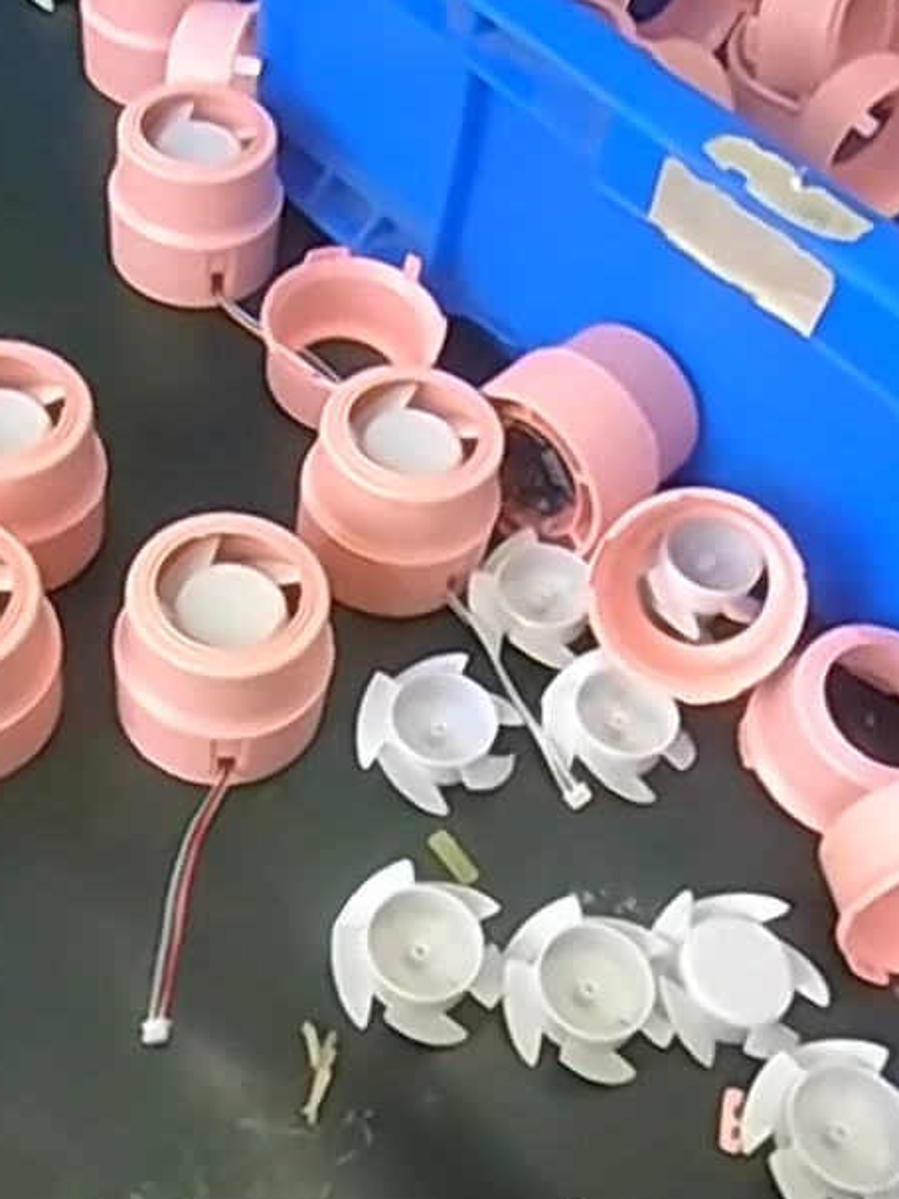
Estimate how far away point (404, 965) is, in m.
0.325
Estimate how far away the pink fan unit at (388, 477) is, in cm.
38.2
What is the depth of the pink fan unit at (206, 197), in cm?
44.8
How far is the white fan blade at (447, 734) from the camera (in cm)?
36.3
